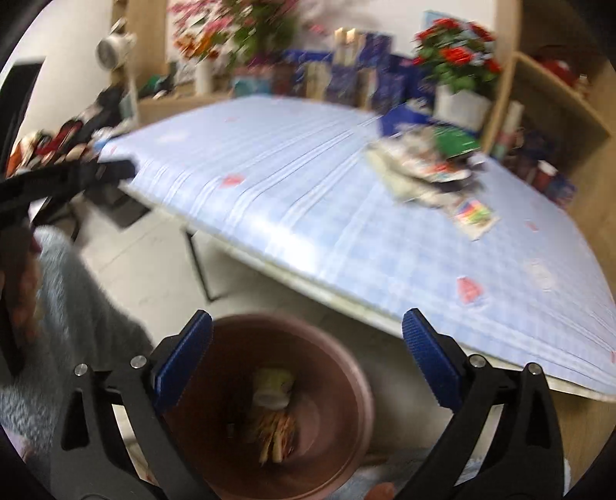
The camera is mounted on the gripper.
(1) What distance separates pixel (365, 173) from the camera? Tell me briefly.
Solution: Looking through the camera, pixel (365, 173) is about 284 mm away.
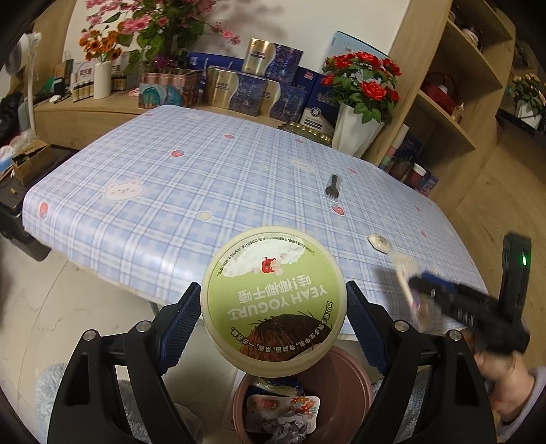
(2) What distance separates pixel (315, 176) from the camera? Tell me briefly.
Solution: Looking through the camera, pixel (315, 176) is about 450 mm away.
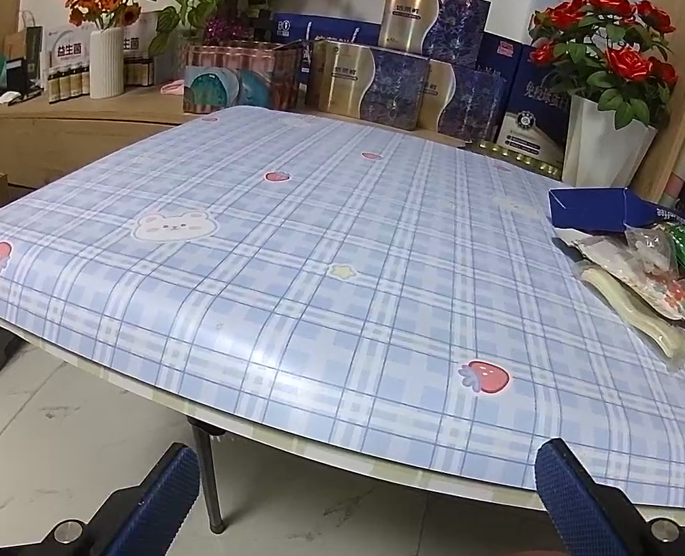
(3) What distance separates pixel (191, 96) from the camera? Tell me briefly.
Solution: Looking through the camera, pixel (191, 96) is about 754 mm away.
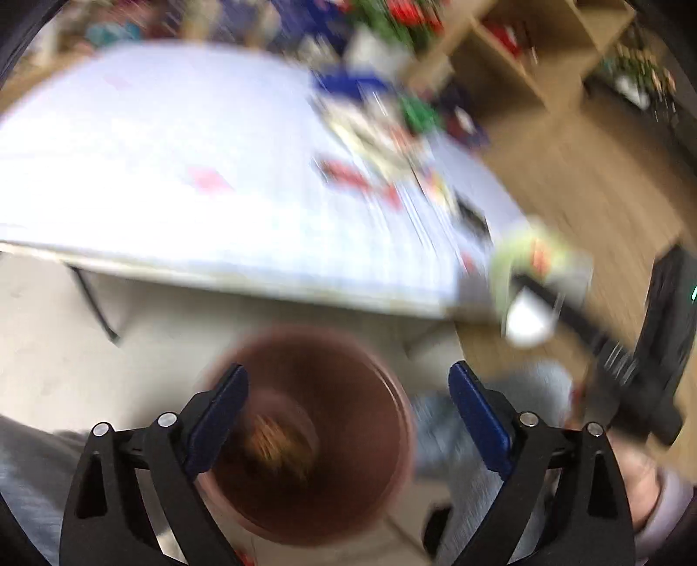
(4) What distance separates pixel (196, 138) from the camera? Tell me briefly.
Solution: Looking through the camera, pixel (196, 138) is about 168 mm away.
